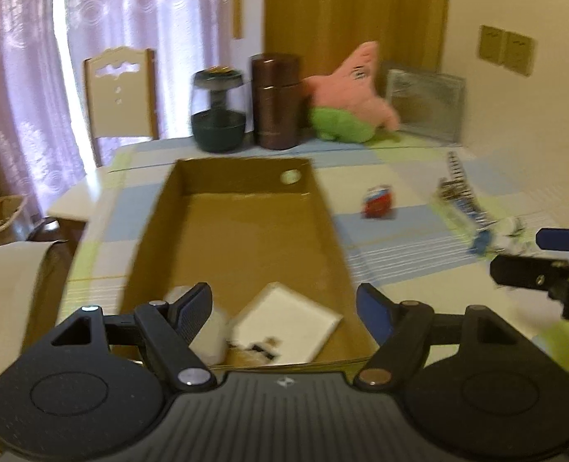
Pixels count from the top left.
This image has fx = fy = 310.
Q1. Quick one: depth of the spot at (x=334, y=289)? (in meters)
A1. 0.342 m

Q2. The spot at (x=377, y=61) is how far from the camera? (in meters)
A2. 0.611 m

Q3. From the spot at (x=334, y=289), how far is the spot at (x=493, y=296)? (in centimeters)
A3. 22.1 cm

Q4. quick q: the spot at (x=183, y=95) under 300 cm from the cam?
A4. yep

